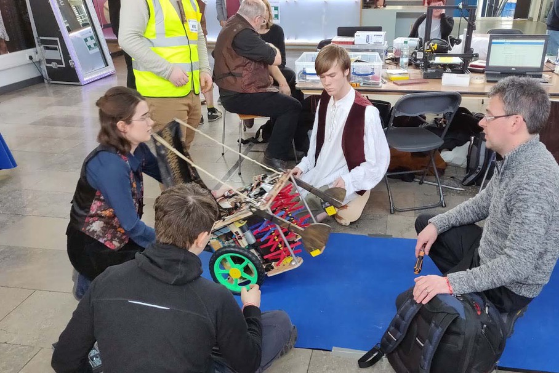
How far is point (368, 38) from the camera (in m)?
4.586
